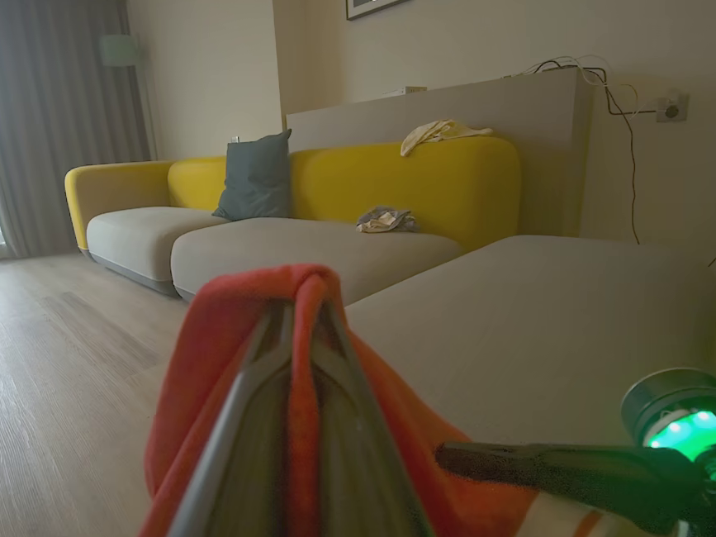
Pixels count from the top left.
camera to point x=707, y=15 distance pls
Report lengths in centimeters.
125.5

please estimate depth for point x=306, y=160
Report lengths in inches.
67.8

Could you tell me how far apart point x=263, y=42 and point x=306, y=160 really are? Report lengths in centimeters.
91.3

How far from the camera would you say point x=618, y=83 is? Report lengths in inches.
56.9

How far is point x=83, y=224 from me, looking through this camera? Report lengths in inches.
88.4

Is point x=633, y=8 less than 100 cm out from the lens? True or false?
False.

